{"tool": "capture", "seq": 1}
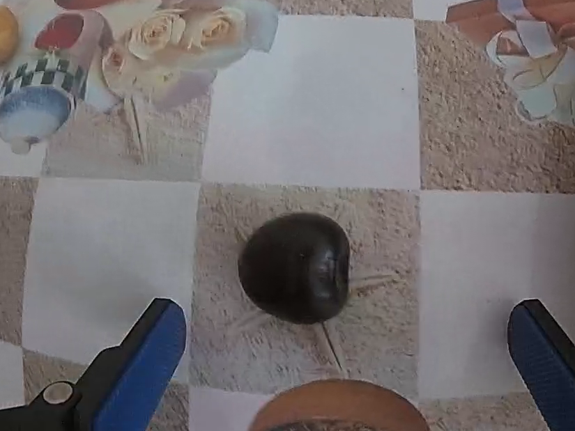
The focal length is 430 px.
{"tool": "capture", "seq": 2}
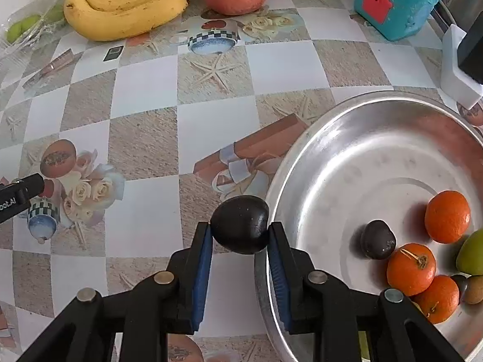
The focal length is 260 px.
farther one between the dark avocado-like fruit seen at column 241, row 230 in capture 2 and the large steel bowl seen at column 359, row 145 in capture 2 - The large steel bowl.
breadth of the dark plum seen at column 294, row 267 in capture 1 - 2.8cm.
